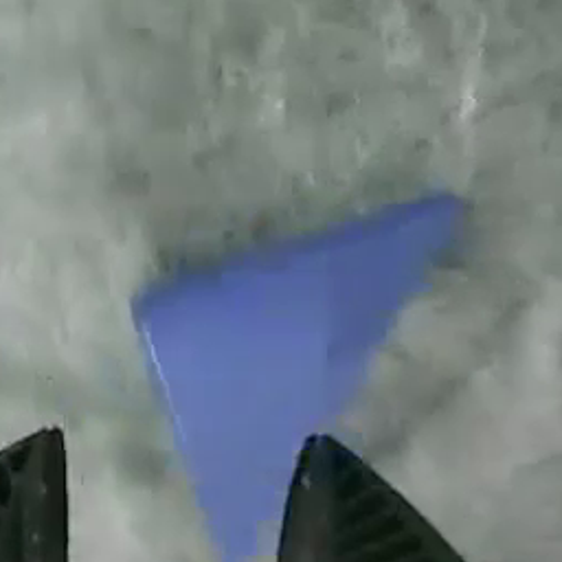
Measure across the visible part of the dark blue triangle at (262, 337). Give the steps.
Actual size ≈ 3.3 cm
Opposite edges: (168, 281), (353, 392)
Size in the image = √((353 - 168)² + (392 - 281)²) = 216 px
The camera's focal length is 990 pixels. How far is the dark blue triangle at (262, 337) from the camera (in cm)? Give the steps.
Distance from the camera = focal length × actual size / size in the image = 990 × 3.3 / 216 = 15.1 cm
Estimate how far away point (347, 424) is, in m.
0.152
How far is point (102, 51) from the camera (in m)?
0.141
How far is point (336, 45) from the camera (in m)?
0.138
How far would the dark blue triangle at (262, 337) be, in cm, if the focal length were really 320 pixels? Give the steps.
Distance from the camera = focal length × actual size / size in the image = 320 × 3.3 / 216 = 4.9 cm
